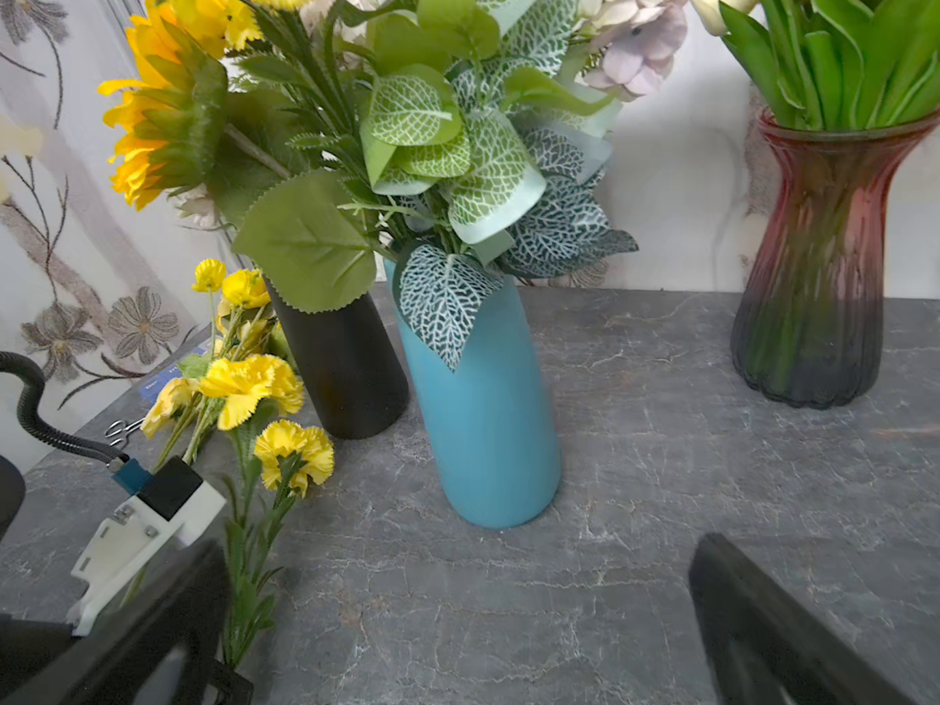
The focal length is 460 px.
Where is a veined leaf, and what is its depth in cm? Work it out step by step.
Location: (303, 238)
Opposite edges: (272, 189), (344, 306)
Apparent size = √((344 - 272)² + (306 - 189)²) = 137 px
True size ≈ 6.8 cm
Distance = focal length · true size / apparent size = 460 · 6.8 / 137 = 22.8 cm
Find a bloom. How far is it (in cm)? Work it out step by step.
Location: (285, 441)
Opposite edges: (254, 449), (333, 467)
Apparent size = √((333 - 254)² + (467 - 449)²) = 81 px
True size ≈ 7.4 cm
Distance = focal length · true size / apparent size = 460 · 7.4 / 81 = 42.0 cm
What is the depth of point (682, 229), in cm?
53.3
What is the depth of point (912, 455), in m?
0.34
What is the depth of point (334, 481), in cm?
44.6
